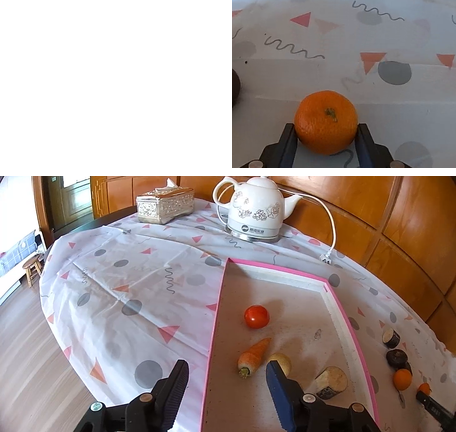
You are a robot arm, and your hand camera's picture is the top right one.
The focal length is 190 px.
how wide would u say the tangerine at x=326, y=121 is
Answer in millimeters. No need to be exact. Digits only. Answer: 37
From the patterned tabletop at x=392, y=34, how far is the tangerine at x=326, y=121? Answer in millimeters. No need to be exact. Digits only. Answer: 138
Is the tangerine at x=326, y=121 or the patterned tabletop at x=392, y=34 the nearer one? Answer: tangerine
